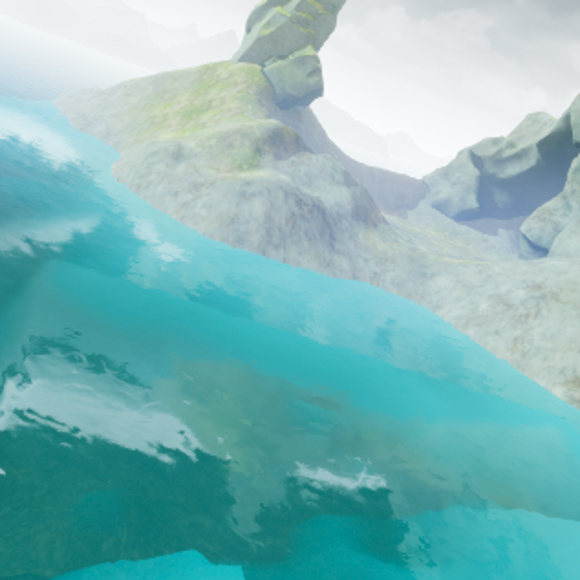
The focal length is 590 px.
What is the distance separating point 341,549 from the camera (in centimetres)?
2113

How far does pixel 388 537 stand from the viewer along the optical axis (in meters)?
24.6

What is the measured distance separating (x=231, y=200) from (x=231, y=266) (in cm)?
561

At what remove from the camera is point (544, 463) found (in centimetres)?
3317

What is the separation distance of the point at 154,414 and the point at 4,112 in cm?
4787

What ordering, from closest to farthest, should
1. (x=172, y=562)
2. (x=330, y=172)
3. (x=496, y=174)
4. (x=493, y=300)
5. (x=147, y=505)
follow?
(x=172, y=562), (x=147, y=505), (x=493, y=300), (x=330, y=172), (x=496, y=174)

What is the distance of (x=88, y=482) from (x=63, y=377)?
379 inches

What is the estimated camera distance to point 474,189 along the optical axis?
68035 mm

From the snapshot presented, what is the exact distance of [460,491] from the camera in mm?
30511

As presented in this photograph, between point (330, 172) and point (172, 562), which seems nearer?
point (172, 562)

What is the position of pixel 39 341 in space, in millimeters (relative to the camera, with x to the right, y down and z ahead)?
(-13742, 2744, 31204)

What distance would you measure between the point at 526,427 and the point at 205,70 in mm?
50567

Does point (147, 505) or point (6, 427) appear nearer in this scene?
point (147, 505)

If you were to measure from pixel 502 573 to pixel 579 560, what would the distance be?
305 cm

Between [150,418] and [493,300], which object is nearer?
[150,418]

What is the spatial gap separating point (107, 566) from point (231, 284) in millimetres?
22800

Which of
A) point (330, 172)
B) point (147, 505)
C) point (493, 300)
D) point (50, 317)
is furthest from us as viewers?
point (330, 172)

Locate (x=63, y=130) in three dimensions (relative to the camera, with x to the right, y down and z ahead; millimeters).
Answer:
(-23389, -16401, 57696)

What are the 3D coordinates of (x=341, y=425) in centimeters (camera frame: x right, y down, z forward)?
(259, 708, 3171)

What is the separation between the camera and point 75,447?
25.1 m

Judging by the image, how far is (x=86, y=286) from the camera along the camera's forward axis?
3335 centimetres

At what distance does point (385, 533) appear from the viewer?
24703 millimetres

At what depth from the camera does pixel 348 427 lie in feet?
105
